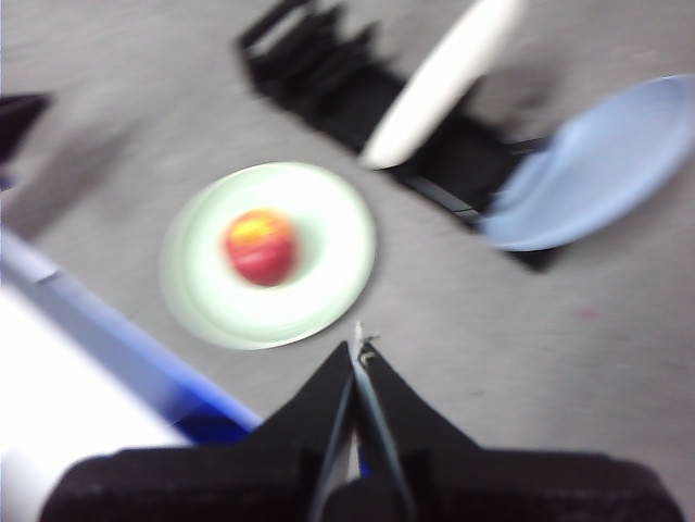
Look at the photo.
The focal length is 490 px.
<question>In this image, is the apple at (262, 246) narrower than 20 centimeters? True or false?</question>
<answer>True</answer>
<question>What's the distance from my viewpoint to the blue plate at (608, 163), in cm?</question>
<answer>43.7 centimeters</answer>
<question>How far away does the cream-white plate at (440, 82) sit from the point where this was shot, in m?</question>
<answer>0.373 meters</answer>
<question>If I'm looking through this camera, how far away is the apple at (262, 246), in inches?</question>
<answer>17.4 inches</answer>
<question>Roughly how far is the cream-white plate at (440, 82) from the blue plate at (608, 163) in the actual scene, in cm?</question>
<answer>17.9 centimeters</answer>
